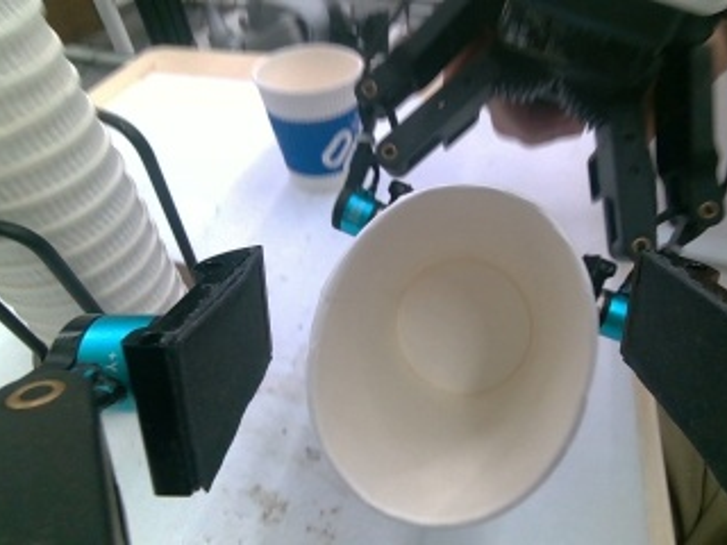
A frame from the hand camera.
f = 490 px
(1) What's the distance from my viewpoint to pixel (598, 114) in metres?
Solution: 0.145 meters
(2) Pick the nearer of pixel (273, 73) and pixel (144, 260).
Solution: Pixel (144, 260)
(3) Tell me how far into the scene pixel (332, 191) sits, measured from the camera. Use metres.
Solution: 0.407 meters
